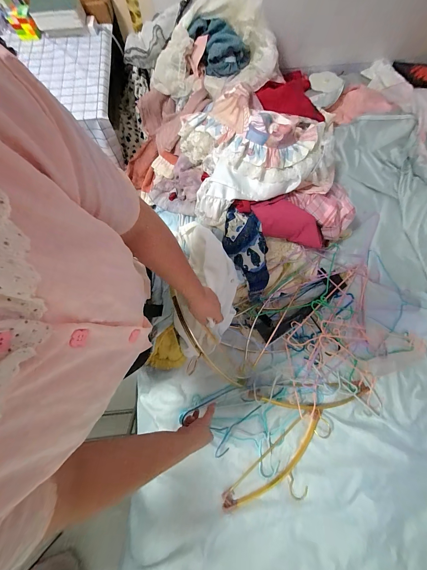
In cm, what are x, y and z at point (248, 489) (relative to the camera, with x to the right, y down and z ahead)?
(9.7, 54.6, 67.6)

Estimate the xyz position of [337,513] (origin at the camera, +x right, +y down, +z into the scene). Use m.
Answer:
(0.326, 0.589, 0.644)

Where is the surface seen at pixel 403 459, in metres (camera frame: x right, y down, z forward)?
(0.516, 0.467, 0.653)

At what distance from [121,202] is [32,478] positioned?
27.8 centimetres

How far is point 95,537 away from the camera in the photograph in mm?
1289

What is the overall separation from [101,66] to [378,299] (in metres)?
1.16

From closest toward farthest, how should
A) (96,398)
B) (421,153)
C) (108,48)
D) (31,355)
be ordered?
(31,355), (96,398), (108,48), (421,153)

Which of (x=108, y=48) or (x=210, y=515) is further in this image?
(x=108, y=48)

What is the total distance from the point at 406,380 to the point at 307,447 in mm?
363

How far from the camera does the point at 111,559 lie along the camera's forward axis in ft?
3.87

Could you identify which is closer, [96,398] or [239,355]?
[96,398]

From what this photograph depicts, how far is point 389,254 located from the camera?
85.4cm

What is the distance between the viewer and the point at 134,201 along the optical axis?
31.5 centimetres

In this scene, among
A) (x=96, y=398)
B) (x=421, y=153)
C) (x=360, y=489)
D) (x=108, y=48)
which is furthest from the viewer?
(x=421, y=153)

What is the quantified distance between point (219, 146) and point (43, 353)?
678mm

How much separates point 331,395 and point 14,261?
81.8 centimetres

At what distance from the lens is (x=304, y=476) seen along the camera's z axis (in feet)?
2.22

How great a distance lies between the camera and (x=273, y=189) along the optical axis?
2.273 ft

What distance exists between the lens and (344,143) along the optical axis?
3.103ft

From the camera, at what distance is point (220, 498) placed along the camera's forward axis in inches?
26.25

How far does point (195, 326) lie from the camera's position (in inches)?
28.76

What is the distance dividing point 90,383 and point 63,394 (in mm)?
26

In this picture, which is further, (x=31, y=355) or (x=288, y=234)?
(x=288, y=234)
